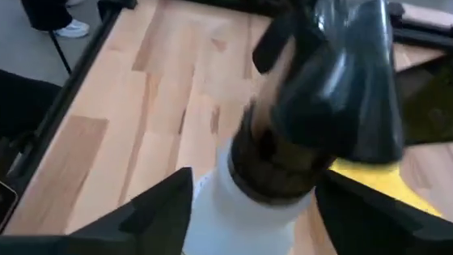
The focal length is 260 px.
From the fingertips, how far forward (along the gripper axis) is the phone at (445, 87)?
Answer: About 0.097 meters.
What planar nudge makes the fingers point straight at the phone at (445, 87)?
Answer: Correction is 0.148 meters to the right and 0.022 meters up.
